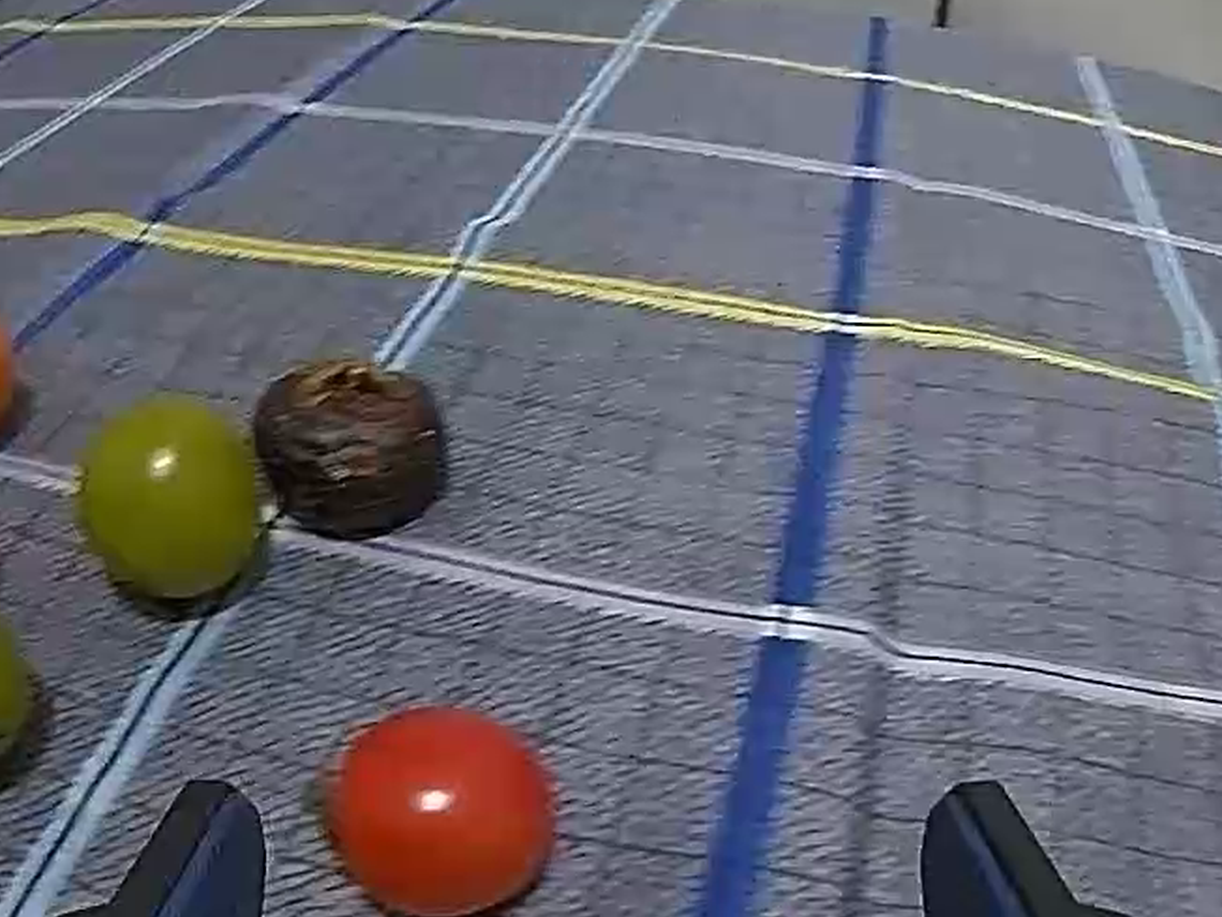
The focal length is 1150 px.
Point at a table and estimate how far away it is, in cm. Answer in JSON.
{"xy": [977, 447], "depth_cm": 25.5}
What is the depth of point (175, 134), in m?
0.396
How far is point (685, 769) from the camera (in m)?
0.185
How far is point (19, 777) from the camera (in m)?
0.178
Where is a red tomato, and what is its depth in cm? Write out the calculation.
Position in the image: (443, 812)
Edge pixels: (323, 815), (555, 815)
Size in pixels = 555 − 323 = 232 px
Real size ≈ 3.2 cm
Depth = focal length × real size ÷ size in pixels = 1150 × 3.2 ÷ 232 = 15.9 cm
